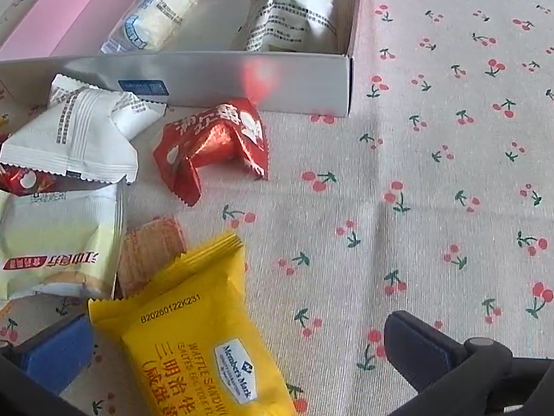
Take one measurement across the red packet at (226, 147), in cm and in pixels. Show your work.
True size ≈ 6.1 cm
Opposite edges: (159, 172), (265, 133)
Size in pixels = √((265 − 159)² + (172 − 133)²) = 113 px
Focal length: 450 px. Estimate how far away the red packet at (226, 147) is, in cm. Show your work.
Depth = focal length × true size / size in pixels = 450 × 6.1 / 113 = 24.3 cm
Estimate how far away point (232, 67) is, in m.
0.237
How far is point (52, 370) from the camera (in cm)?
9.7
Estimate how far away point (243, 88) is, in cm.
25.1
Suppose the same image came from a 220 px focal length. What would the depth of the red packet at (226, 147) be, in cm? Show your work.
Depth = focal length × true size / size in pixels = 220 × 6.1 / 113 = 11.9 cm
